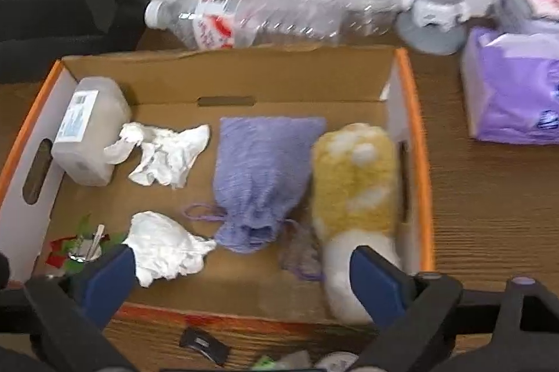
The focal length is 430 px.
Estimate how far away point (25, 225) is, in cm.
34.5
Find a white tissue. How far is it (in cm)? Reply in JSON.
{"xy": [167, 252], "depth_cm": 31.5}
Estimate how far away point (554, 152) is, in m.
0.337
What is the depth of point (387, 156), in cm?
25.9
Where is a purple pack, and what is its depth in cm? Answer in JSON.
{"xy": [531, 87], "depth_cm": 31.9}
